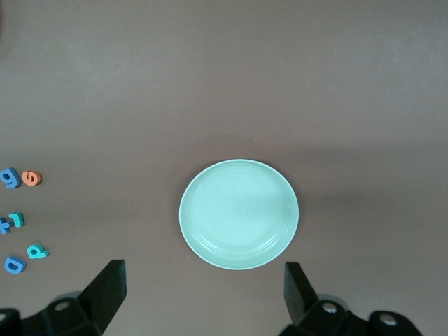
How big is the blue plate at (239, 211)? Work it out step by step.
Actual size ~ 19.7 cm
Opposite edges: (179, 214), (298, 214)
Size in the image = 298 - 179 = 119 px
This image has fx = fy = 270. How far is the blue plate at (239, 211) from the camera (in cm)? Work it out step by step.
Depth = focal length * actual size / size in the image = 270 * 19.7 / 119 = 44.7 cm
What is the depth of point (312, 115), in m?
0.431
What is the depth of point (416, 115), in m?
0.429
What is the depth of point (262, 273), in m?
0.503
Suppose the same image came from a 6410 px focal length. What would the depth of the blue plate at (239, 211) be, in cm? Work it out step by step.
Depth = focal length * actual size / size in the image = 6410 * 19.7 / 119 = 1061.2 cm
